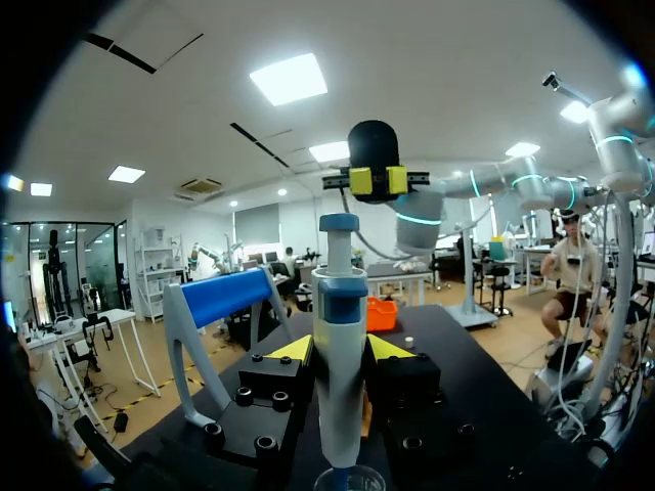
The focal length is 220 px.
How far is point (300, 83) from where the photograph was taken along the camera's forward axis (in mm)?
1505

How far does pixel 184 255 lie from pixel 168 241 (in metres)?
0.58

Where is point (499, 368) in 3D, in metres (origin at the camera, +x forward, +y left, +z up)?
(0.338, -0.364, -0.253)

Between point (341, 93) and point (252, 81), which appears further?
point (341, 93)

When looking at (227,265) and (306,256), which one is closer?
(227,265)

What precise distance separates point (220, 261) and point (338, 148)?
2.46 meters

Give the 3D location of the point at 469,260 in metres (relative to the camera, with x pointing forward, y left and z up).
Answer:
(2.333, -1.617, -0.051)

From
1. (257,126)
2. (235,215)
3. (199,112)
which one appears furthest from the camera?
(235,215)

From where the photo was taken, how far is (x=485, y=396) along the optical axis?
0.27 meters

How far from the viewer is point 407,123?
8.124ft

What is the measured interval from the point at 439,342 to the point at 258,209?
20.284 feet

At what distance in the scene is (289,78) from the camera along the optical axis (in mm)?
1401

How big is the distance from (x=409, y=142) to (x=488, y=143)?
1532mm

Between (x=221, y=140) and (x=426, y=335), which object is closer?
(x=426, y=335)

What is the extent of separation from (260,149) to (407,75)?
2.28 meters

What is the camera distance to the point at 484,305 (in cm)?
267.6

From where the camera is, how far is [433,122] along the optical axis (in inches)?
93.87

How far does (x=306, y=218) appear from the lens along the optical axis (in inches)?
227.95

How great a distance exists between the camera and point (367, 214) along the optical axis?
18.152 feet

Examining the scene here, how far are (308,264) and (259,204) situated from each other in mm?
2365

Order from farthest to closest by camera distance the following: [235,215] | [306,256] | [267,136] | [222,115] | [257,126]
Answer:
[235,215], [306,256], [267,136], [257,126], [222,115]

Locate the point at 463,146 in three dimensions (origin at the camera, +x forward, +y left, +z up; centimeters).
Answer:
(307.5, -225.1, 197.0)

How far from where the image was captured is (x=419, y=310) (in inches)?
34.56
